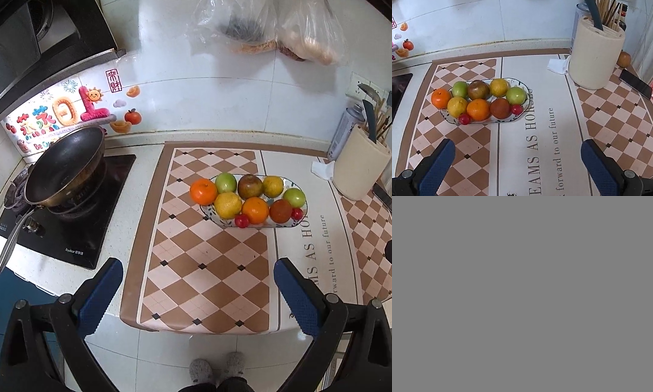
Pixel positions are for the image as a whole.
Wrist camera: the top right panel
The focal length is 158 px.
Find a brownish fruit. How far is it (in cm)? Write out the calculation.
Pixel: (478, 90)
Edges: (467, 90), (489, 90)
Size in the image = 489 - 467 = 22 px
Real size ≈ 6.3 cm
Distance = focal length · real size / size in the image = 158 · 6.3 / 22 = 45.2 cm
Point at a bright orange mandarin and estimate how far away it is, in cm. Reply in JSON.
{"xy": [440, 98], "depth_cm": 41.2}
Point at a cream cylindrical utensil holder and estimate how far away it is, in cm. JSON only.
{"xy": [596, 57], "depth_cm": 38.8}
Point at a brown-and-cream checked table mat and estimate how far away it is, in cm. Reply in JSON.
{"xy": [458, 139], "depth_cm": 40.6}
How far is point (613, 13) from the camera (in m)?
0.325
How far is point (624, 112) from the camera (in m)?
0.419
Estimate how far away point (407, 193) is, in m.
0.051
